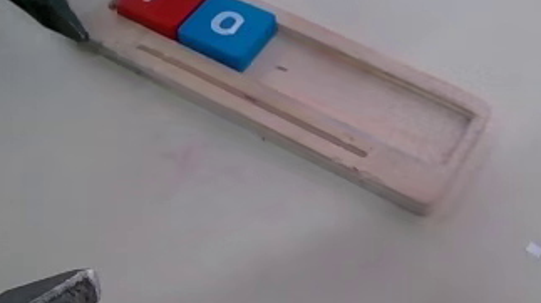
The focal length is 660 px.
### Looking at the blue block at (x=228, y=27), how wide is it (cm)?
~3.3 centimetres

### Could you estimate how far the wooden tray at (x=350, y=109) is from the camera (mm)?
~257 millimetres

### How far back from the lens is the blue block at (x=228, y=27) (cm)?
~27.2 centimetres

